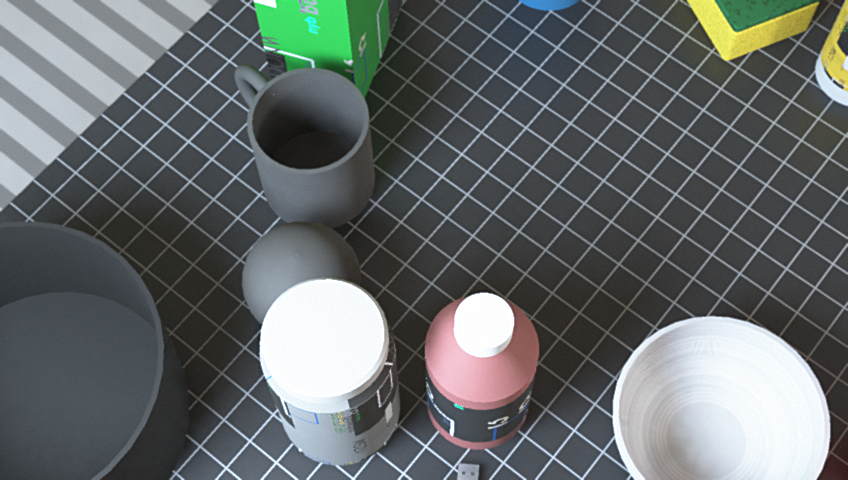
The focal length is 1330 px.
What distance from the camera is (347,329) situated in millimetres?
681

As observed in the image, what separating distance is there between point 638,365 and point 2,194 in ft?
3.353

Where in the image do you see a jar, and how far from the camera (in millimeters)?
(332, 370), 672 millimeters

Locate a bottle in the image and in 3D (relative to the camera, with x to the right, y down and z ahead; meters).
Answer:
(480,370), at (0.029, 0.068, 0.692)

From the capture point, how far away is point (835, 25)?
0.847m

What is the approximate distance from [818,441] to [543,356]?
0.167 m

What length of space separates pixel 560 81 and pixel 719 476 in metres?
0.282

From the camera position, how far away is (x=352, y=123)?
843 mm

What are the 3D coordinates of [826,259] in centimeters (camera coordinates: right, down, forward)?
(25.2, 1.2, 83.4)

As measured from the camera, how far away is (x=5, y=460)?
782mm

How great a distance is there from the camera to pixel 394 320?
0.820 m

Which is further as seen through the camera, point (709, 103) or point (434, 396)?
point (709, 103)

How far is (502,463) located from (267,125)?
9.97 inches

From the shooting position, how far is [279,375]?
0.671m

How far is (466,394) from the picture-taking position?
701mm

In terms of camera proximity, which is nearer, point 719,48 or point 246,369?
point 246,369

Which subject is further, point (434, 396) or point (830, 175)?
point (830, 175)

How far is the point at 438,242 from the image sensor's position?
84.2 centimetres

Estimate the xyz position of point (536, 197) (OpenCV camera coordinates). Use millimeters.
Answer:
(72, -27, 854)
